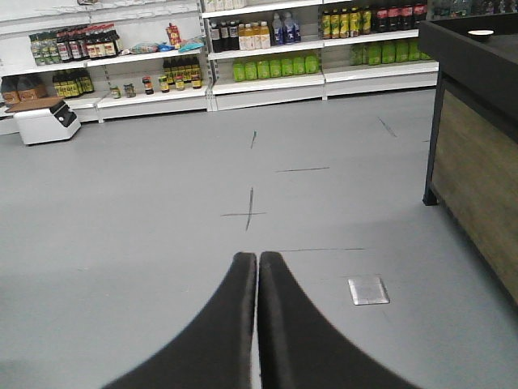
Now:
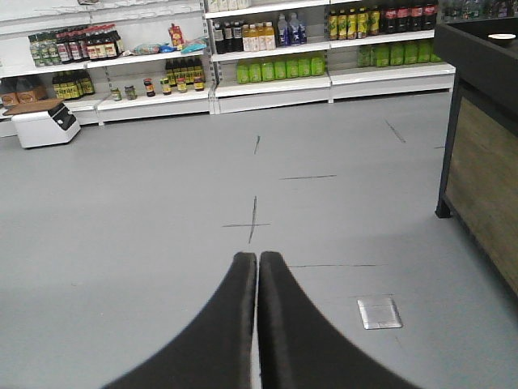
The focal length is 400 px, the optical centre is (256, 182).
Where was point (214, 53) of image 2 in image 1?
[211, 51]
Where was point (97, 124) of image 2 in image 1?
[97, 121]
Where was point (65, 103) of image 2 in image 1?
[66, 101]
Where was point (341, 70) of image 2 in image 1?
[334, 67]
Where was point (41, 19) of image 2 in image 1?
[41, 19]
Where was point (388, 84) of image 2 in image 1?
[379, 81]
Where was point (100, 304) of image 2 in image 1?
[106, 287]
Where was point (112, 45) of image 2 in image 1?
[111, 44]
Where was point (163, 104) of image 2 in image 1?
[161, 102]
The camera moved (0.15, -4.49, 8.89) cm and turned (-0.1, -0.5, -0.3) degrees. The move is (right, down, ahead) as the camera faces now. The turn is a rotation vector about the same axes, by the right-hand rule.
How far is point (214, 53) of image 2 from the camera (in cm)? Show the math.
In image 1: (211, 51)
Lens distortion: small
With the camera's turn undone = (211, 51) rotated by (0.1, 0.5, 0.3) degrees = (215, 50)
Shift in y = 50 - 53 = -3 px, too small to triangulate
Estimated depth ≈ 328.5 cm
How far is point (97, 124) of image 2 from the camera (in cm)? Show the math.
In image 1: (97, 121)
Lens distortion: small
With the camera's turn undone = (97, 121) rotated by (0.1, 0.5, 0.3) degrees = (101, 120)
Shift in x = 101 - 97 = 4 px, too small to triangulate
Estimated depth ≈ 332.8 cm
